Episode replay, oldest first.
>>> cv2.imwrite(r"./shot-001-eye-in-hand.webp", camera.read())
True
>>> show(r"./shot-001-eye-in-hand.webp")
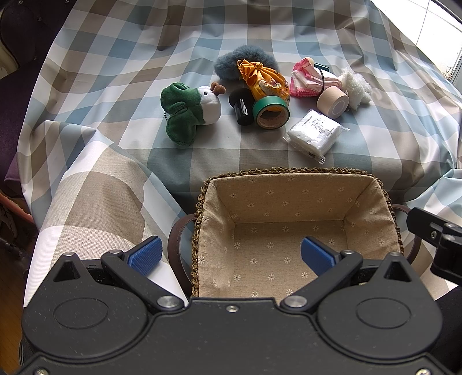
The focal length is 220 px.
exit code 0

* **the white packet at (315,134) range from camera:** 24.9 centimeters
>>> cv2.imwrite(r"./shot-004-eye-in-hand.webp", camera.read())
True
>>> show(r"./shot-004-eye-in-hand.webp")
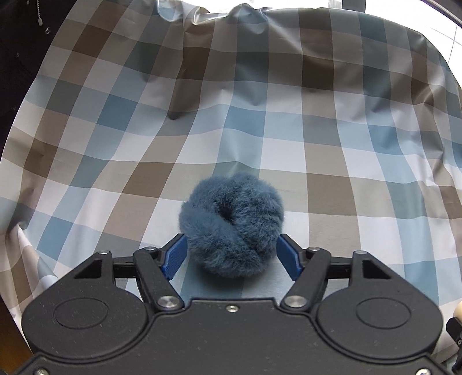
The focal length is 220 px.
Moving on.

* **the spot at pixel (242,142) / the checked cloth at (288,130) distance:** 8.3 centimeters
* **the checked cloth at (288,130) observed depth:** 32.7 centimeters
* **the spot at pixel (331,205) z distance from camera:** 24.0 centimeters
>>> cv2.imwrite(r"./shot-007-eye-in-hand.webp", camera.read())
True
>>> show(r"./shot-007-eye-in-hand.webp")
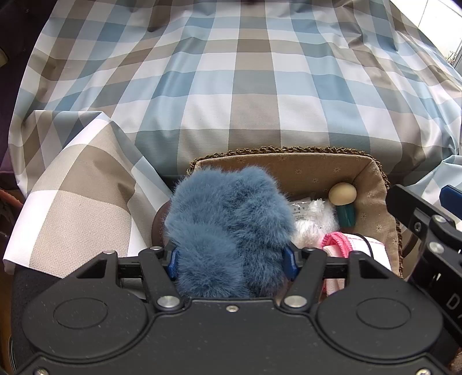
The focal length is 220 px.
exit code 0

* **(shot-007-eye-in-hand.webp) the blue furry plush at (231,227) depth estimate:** 11.6 centimeters
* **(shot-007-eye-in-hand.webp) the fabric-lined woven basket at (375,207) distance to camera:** 21.8 centimeters
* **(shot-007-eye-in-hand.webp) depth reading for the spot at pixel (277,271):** 10.9 centimeters
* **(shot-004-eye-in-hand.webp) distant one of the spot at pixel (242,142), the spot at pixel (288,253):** the spot at pixel (242,142)
